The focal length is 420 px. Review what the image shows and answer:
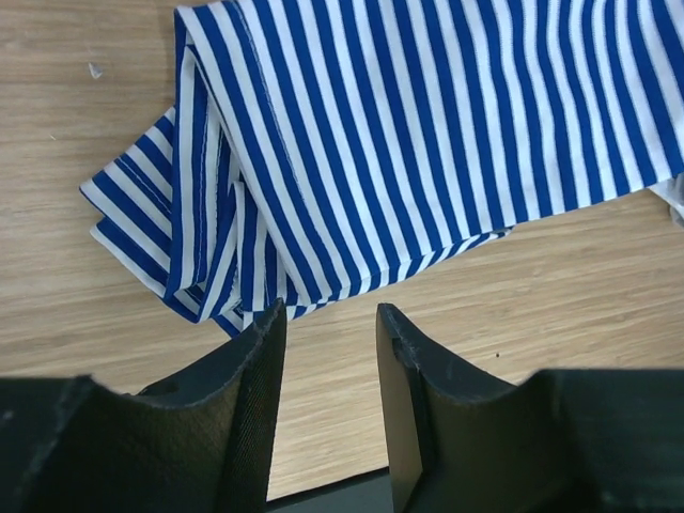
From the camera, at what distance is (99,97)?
0.15 metres

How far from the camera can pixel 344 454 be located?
230mm

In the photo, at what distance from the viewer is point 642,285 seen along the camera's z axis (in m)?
0.27

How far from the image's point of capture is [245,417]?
79mm

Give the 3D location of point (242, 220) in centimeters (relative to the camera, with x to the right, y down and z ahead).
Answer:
(-3.9, -1.5, 16.1)

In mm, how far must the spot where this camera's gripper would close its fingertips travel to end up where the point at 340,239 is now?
31

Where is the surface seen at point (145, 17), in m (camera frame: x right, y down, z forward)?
(-0.069, -0.084, 0.144)

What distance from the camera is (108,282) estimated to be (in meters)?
0.17

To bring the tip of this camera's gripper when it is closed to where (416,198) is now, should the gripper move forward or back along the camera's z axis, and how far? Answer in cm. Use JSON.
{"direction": "forward", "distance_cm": 1.9}

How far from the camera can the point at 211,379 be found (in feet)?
0.26

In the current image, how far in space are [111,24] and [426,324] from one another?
7.35 inches

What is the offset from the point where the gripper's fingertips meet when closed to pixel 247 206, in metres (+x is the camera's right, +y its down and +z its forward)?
(-0.033, -0.038, 0.011)

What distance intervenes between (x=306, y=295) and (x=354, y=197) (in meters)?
0.04

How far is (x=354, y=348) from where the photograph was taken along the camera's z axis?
0.21m

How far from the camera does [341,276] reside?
17.1cm

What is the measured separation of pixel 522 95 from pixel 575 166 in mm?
36

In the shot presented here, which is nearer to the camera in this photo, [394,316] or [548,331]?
[394,316]

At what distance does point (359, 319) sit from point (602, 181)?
120mm

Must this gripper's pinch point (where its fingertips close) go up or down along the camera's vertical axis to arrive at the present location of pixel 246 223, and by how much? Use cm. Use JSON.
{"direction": "up", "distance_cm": 3.2}

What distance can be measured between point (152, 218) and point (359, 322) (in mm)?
106

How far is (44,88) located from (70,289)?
2.87 inches

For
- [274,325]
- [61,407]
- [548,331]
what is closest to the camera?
[61,407]

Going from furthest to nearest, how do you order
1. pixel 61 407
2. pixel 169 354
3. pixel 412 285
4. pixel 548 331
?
1. pixel 548 331
2. pixel 412 285
3. pixel 169 354
4. pixel 61 407

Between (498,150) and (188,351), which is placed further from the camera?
(188,351)

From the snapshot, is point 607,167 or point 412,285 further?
point 412,285

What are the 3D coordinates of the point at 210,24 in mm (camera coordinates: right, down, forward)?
(-43, -76, 134)

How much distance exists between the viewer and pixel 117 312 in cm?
17.0
